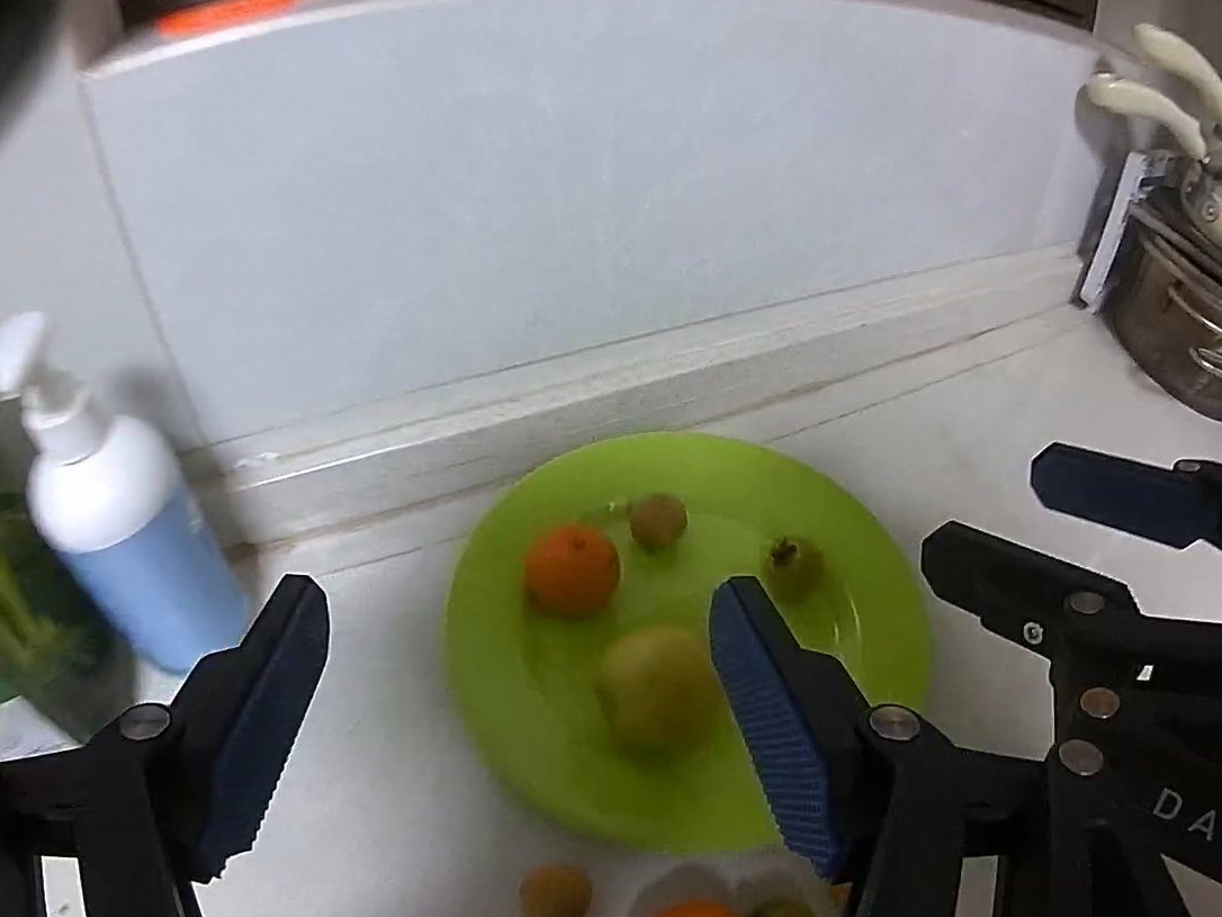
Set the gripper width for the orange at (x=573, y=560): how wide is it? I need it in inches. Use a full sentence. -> The physical width of the orange at (x=573, y=560) comes out to 1.6 inches.
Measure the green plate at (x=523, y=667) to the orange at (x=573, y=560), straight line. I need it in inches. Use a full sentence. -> As the crow flies, the green plate at (x=523, y=667) to the orange at (x=573, y=560) is 2.0 inches.
